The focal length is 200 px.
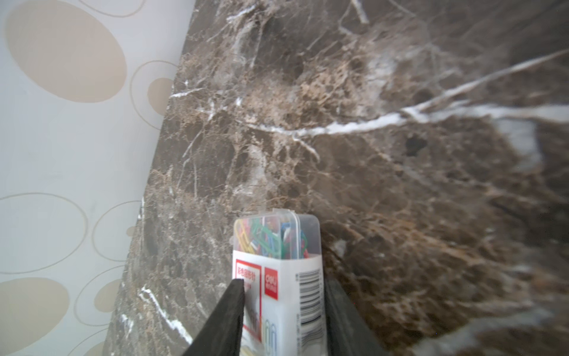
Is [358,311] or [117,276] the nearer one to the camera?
[358,311]

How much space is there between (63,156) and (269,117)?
0.310m

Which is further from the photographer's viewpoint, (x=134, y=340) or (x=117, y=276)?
(x=117, y=276)

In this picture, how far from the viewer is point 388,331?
8.2cm

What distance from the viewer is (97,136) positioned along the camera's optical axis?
0.942 feet

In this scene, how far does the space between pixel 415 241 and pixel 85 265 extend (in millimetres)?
443

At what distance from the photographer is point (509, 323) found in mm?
63

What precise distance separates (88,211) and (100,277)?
111mm

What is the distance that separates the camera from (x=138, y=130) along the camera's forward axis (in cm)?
32.1

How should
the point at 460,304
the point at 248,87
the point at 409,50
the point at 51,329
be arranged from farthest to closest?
the point at 51,329 → the point at 248,87 → the point at 409,50 → the point at 460,304

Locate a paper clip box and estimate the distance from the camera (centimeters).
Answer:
(277, 246), 8.5 centimeters

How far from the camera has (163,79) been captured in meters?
0.329

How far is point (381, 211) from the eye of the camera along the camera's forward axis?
9.0 cm

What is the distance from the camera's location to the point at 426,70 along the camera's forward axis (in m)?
0.088

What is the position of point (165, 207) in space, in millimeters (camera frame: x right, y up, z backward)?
(-138, -33, -235)

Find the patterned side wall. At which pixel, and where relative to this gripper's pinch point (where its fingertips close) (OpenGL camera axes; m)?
(77, 155), offset (-0.285, 0.080, -0.182)

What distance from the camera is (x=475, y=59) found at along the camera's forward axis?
79 millimetres

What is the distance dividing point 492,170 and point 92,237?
1.478 feet

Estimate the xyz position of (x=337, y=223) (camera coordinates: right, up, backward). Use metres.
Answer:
(0.028, -0.022, -0.101)
